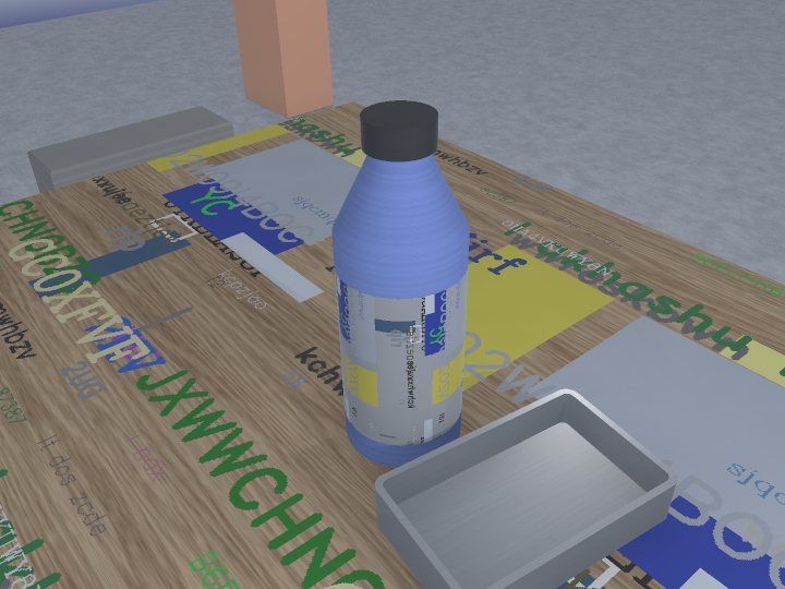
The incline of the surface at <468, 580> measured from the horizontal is 0 degrees.
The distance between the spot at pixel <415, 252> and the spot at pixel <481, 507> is 0.121 m.
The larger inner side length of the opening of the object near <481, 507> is 0.106 m.
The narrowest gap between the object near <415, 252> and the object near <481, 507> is 0.011 m.
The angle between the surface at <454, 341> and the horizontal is 90 degrees.
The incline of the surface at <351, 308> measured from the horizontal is 90 degrees.
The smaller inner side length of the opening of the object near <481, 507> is 0.064 m.
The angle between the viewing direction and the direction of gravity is 56 degrees.
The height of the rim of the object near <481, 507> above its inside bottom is 0.019 m.
